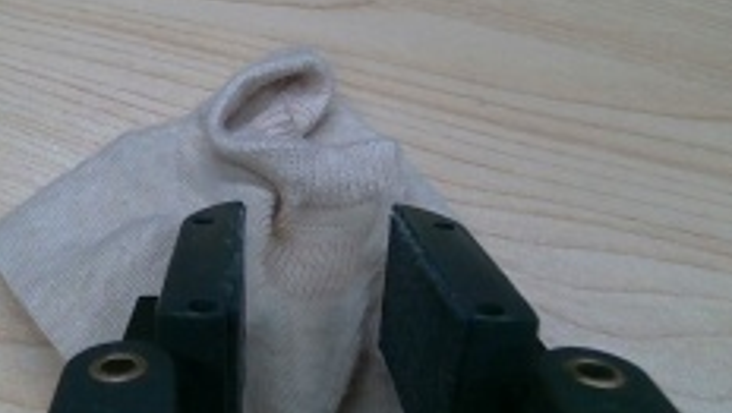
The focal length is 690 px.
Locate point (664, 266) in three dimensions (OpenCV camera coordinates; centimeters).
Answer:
(6.1, 1.3, 15.3)

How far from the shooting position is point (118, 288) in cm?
11.2

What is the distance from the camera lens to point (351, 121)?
6.37 inches

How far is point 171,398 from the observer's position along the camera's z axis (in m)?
0.063

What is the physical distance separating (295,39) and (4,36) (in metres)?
0.076

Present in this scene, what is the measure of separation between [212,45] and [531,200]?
0.087 meters

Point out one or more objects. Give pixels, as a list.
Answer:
- bunched sock (288,178)

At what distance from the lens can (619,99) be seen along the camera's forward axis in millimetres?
178

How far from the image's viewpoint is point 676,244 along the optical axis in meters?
0.157

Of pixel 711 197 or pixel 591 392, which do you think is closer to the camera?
pixel 591 392

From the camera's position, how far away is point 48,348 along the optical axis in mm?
121

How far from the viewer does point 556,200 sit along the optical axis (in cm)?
16.0

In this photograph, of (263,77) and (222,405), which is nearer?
(222,405)

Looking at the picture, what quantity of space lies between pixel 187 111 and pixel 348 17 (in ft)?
0.171

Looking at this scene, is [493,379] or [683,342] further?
[683,342]

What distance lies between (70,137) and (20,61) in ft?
0.099

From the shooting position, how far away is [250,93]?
0.150m

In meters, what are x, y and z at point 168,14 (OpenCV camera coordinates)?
(-0.053, -0.051, 0.180)
